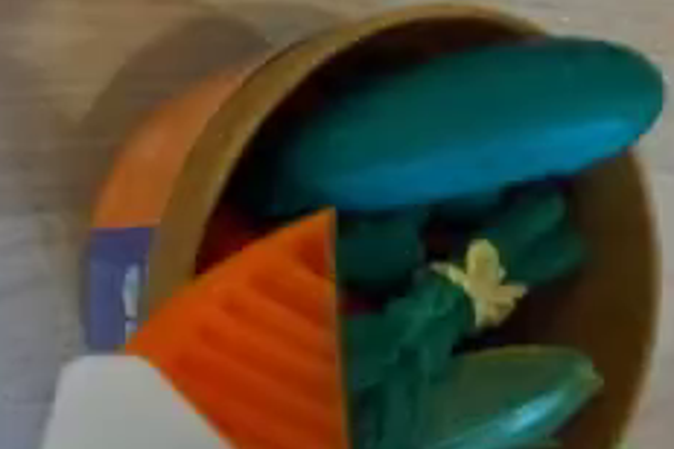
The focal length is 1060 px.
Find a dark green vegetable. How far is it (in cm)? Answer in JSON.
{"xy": [468, 123], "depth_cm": 24.2}
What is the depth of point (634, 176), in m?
0.283
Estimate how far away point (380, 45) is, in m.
0.264
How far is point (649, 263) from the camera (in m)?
0.282
